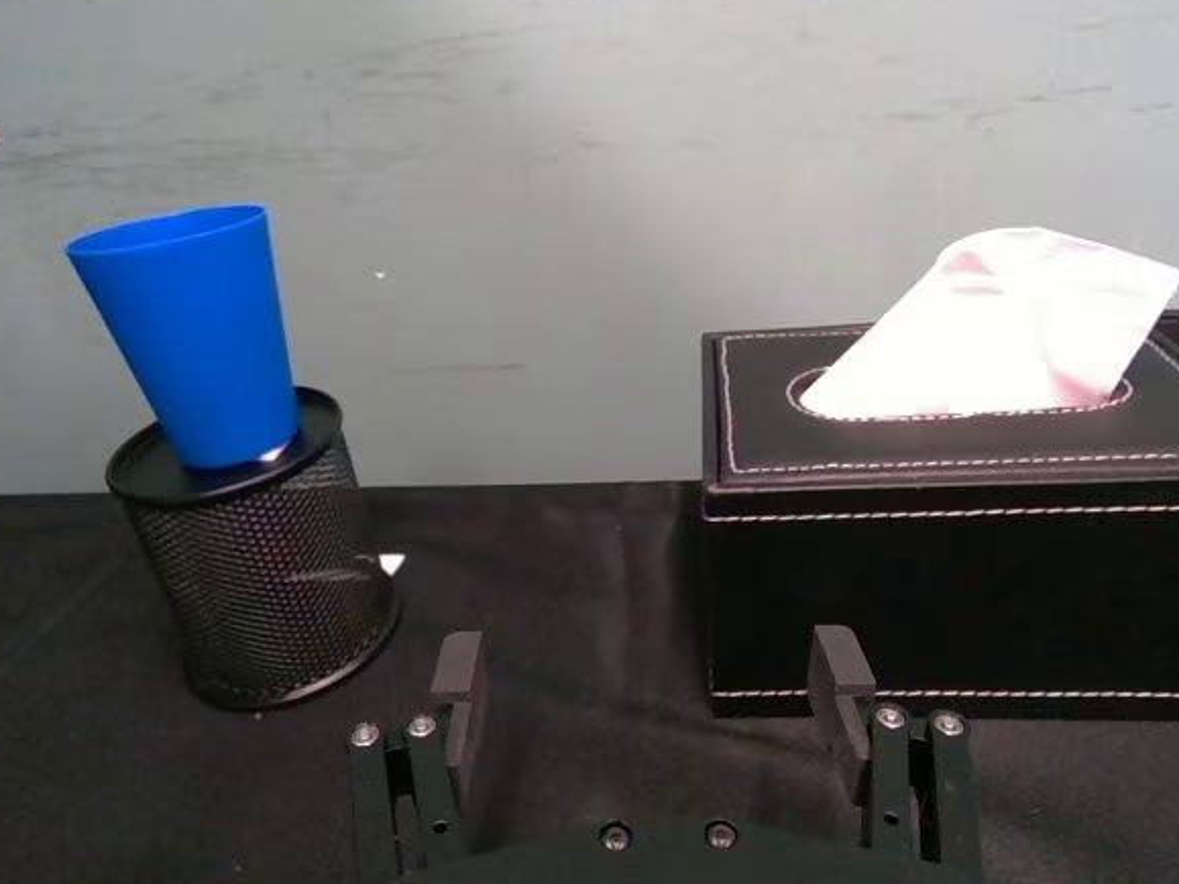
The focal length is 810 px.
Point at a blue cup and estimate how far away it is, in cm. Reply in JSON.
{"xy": [180, 284], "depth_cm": 24.7}
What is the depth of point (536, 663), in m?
0.310
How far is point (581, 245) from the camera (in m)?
0.643
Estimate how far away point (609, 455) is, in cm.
72.9
